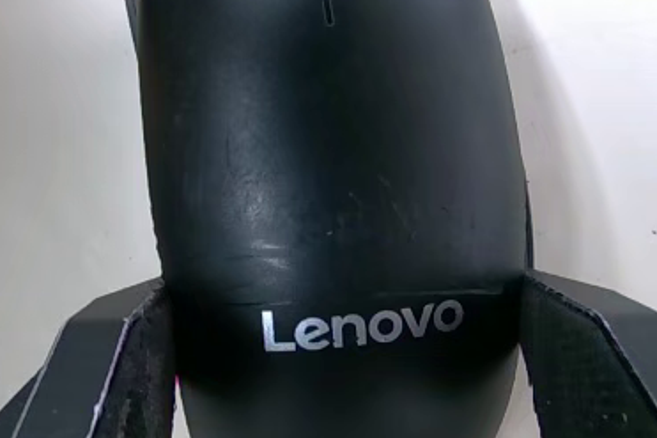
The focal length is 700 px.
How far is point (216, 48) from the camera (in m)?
0.10
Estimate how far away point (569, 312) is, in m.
0.08
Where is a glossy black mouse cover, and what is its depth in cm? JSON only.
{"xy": [339, 181], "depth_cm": 9.0}
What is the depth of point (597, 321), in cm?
7.3
